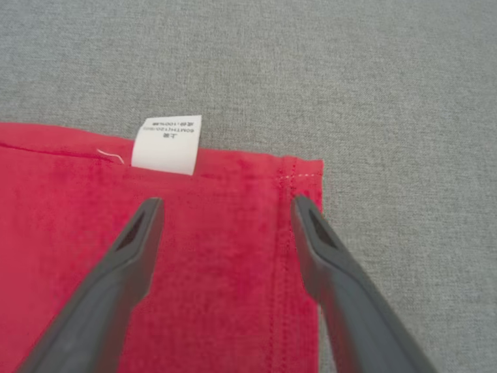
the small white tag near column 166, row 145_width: 2.8 centimeters
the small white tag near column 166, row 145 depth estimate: 13.9 centimeters
